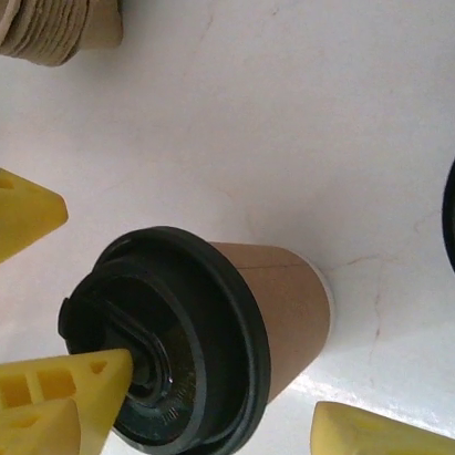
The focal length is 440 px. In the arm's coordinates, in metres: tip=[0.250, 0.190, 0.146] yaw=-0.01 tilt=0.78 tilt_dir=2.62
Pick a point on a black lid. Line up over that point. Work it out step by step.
Black lid: pixel (163, 298)
Going straight down, the gripper lands at: (391, 315)
Gap right in the image ≈ -0.041 m
Gap up in the image ≈ 0.017 m
Image right, in the arm's axes = (cos(yaw), sin(yaw)) = (cos(-0.01), sin(-0.01)) = (1.000, -0.010)
Image up, in the arm's axes = (-sin(yaw), cos(yaw)) = (0.010, 1.000)
Move = gap right · image right + gap up · image up = -0.041 · (1.000, -0.010) + 0.017 · (0.010, 1.000) = (-0.041, 0.017) m
Goal = tip + move = (0.250, 0.190) + (-0.041, 0.017) = (0.209, 0.207) m
Length of the move = √((-0.041)² + 0.017²) = 0.044 m
Lined up to begin with (within 0.02 m)? 0.044 ≥ 0.02, so no
